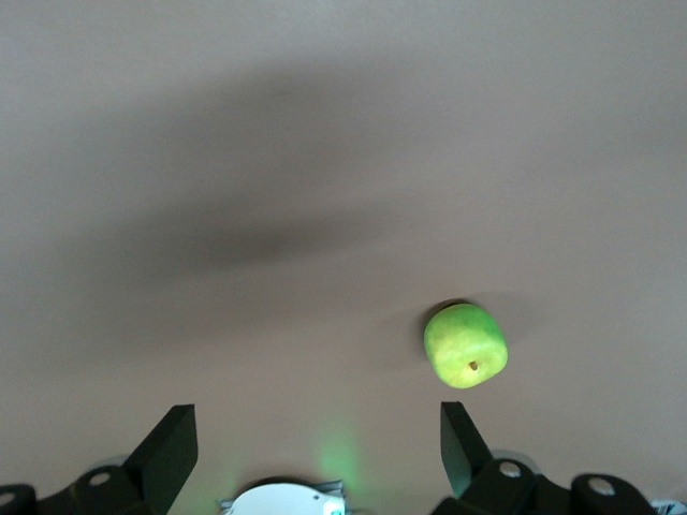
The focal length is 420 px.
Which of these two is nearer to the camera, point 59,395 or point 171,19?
point 171,19

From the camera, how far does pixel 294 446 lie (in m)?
0.554

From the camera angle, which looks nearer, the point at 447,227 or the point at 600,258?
the point at 447,227

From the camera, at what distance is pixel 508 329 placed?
466mm

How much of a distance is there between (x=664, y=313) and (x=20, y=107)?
25.94 inches

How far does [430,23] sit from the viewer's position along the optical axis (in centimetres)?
30.9

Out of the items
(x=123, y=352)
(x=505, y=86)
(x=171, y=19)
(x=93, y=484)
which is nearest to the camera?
(x=93, y=484)

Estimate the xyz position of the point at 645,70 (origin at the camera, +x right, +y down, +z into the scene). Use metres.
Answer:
(0.242, -0.153, 0.332)

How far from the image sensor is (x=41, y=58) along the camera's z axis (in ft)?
1.014

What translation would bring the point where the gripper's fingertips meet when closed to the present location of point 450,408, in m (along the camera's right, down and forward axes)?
(0.046, -0.009, -0.024)

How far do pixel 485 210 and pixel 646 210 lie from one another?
0.159 metres

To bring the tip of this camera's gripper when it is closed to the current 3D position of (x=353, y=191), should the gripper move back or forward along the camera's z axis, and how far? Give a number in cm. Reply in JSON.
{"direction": "forward", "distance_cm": 21.0}

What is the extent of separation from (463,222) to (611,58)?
17.4 cm

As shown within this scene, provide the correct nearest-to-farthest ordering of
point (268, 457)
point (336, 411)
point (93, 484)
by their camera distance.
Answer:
point (93, 484)
point (336, 411)
point (268, 457)

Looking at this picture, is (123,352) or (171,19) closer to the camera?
(171,19)

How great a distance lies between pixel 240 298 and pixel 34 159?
214mm

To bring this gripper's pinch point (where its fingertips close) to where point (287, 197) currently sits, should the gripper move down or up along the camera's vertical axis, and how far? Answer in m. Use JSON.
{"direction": "up", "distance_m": 0.115}

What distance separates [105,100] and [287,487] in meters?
0.514

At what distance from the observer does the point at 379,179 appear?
37.0cm

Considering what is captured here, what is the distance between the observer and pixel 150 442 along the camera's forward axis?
121 mm

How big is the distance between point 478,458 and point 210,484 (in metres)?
0.592

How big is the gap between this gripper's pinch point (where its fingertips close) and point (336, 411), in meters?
0.382

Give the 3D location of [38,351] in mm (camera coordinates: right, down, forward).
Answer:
(-337, 101, 451)

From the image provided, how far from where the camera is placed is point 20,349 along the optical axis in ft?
1.472

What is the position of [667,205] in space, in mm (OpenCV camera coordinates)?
(309, -52, 395)

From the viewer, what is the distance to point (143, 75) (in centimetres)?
31.8

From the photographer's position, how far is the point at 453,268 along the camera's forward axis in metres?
0.421
